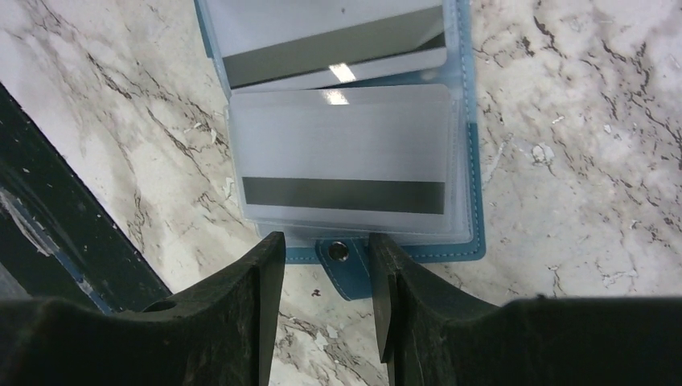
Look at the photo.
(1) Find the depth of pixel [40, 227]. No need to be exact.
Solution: Close to 9 inches.
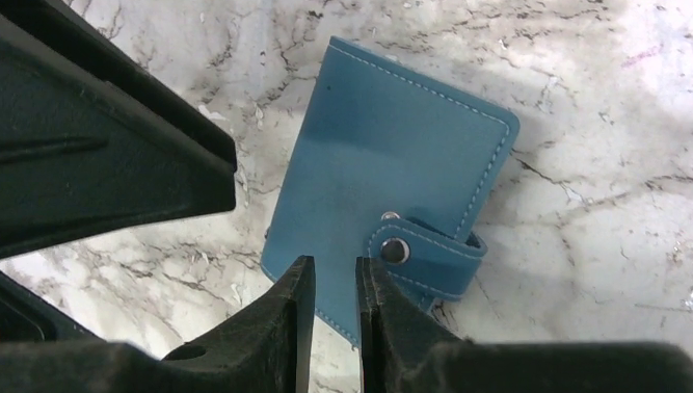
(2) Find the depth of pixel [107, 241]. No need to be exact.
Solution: Close to 11 inches.
